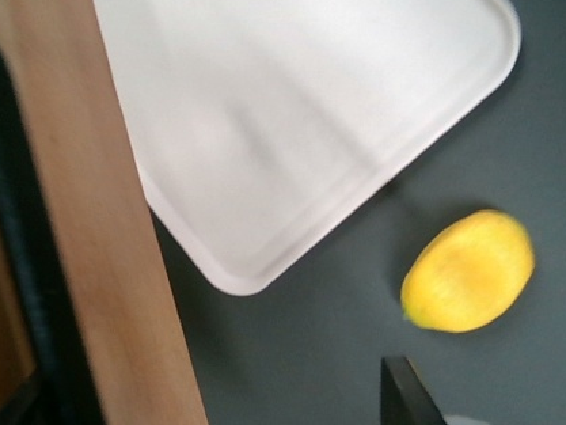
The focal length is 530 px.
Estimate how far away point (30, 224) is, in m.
0.129
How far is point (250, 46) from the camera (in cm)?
36.9
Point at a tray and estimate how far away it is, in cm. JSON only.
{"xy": [300, 35], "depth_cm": 35.5}
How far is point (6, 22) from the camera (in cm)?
18.0
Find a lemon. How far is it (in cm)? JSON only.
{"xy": [475, 266], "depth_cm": 29.6}
